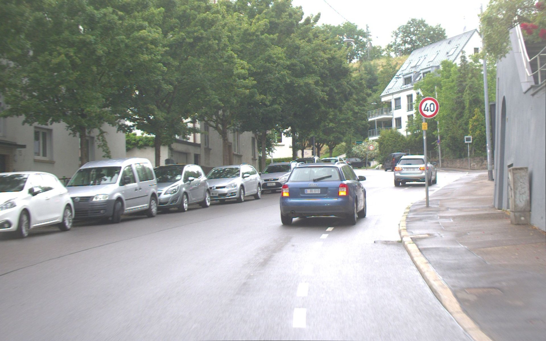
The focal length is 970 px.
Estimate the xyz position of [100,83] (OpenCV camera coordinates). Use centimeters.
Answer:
(-537, -262, 3067)

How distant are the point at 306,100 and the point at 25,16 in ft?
127

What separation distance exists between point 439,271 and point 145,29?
767 inches

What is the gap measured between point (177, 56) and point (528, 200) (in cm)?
1938

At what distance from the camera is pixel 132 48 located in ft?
97.6

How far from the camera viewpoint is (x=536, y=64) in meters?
21.0

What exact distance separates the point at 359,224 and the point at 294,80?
26.0m

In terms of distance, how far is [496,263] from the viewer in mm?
13124

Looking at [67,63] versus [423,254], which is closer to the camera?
[423,254]

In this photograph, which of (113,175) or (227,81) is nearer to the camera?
(113,175)

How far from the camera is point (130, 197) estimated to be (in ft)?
88.8

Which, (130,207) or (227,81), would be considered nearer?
(130,207)

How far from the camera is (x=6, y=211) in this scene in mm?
20579

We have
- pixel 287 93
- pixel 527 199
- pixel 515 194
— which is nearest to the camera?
pixel 527 199

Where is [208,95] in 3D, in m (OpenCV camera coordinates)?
(-2.61, -2.97, 40.56)

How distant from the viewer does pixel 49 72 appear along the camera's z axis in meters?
28.9

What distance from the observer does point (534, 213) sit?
61.7 feet

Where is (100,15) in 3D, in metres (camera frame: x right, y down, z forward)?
(-5.09, -4.49, 29.00)

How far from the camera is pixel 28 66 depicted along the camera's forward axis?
30577 mm

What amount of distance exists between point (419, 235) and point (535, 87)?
4.67m

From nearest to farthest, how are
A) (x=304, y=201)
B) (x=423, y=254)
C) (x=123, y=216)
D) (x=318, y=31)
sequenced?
1. (x=423, y=254)
2. (x=304, y=201)
3. (x=123, y=216)
4. (x=318, y=31)

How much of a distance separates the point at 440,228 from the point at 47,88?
1565cm

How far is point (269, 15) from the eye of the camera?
46524mm
